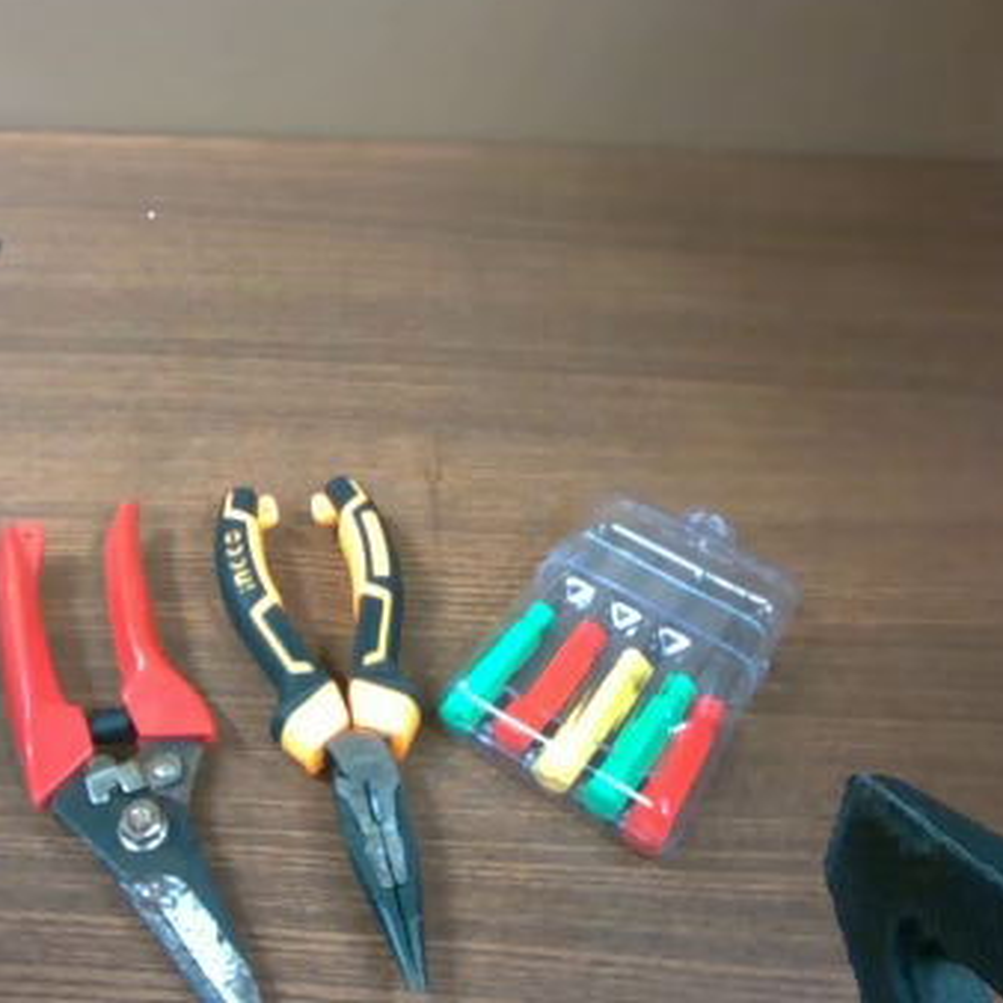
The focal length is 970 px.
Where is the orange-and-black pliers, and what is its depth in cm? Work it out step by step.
Pixel: (117, 796)
Endpoints: (27, 788), (211, 742)
Apparent size = √((211 − 27)² + (788 − 742)²) = 190 px
True size ≈ 4.8 cm
Distance = focal length × true size ÷ apparent size = 970 × 4.8 ÷ 190 = 24.5 cm
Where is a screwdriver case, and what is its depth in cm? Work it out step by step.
Pixel: (597, 695)
Endpoints: (528, 588), (735, 721)
Apparent size = √((735 − 528)² + (721 − 588)²) = 246 px
True size ≈ 7.2 cm
Distance = focal length × true size ÷ apparent size = 970 × 7.2 ÷ 246 = 28.4 cm
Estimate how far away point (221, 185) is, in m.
0.534
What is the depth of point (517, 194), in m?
0.543
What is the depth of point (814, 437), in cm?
39.3
